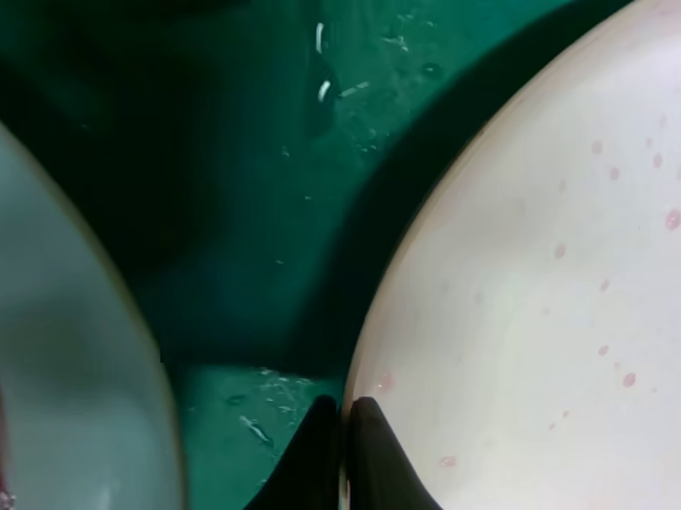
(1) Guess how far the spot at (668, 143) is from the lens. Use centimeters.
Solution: 10.7 cm
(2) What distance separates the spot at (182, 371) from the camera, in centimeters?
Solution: 9.9 cm
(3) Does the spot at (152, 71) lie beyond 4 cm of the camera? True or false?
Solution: true
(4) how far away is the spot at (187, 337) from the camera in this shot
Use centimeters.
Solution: 9.7 cm
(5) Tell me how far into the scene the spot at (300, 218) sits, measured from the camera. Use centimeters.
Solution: 9.4 cm
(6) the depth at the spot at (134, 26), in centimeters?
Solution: 7.8 cm
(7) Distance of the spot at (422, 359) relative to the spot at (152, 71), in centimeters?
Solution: 8.2 cm
